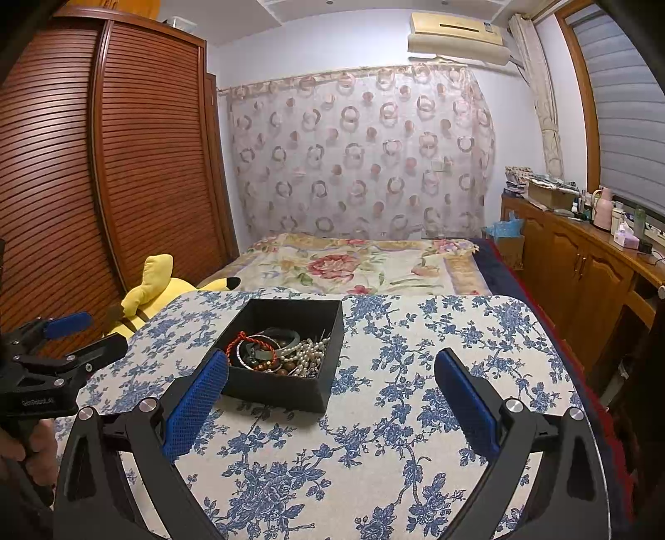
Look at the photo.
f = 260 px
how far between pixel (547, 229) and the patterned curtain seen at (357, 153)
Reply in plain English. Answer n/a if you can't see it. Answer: I get 1.56 meters.
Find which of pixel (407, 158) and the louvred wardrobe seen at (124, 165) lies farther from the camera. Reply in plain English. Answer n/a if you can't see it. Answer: Pixel (407, 158), by depth.
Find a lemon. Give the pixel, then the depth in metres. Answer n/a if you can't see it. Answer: n/a
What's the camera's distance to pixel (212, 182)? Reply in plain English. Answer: Roughly 1.25 meters.
